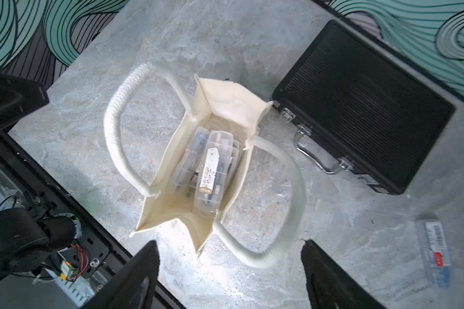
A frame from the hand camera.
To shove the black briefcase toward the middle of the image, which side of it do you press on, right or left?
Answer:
right
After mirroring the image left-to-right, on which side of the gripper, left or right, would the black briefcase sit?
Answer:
left
